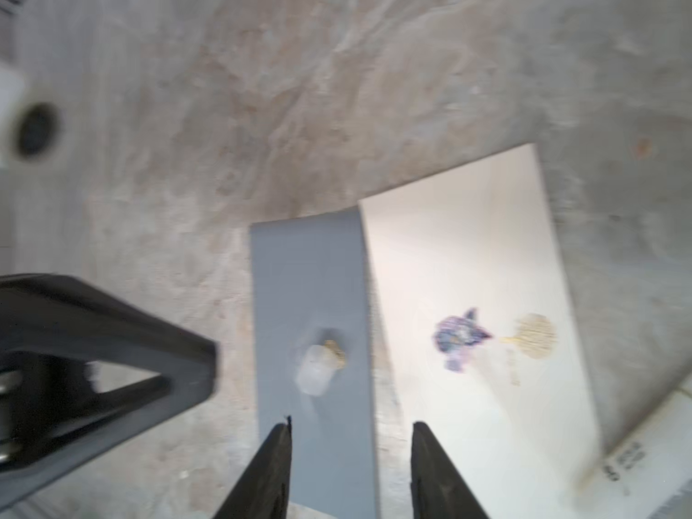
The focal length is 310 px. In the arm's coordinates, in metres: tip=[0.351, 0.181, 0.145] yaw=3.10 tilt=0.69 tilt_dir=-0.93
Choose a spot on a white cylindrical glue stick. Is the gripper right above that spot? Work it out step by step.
White cylindrical glue stick: at (626, 497)
Where the gripper would land: (427, 354)
Error right in the image ≈ 0.104 m
Error up in the image ≈ -0.061 m
Image right, in the arm's axes = (cos(yaw), sin(yaw)) = (cos(3.10), sin(3.10)) = (-0.999, 0.042)
Image up, in the arm's axes = (-sin(yaw), cos(yaw)) = (-0.042, -0.999)
Move = error right · image right + error up · image up = 0.104 · (-0.999, 0.042) + (-0.061) · (-0.042, -0.999) = (-0.101, 0.065) m
New position = tip + move = (0.351, 0.181) + (-0.101, 0.065) = (0.250, 0.246) m
Length of the move = √((-0.101)² + 0.065²) = 0.120 m
Lined up (within 0.02 m)? 0.120 ≥ 0.02, so no
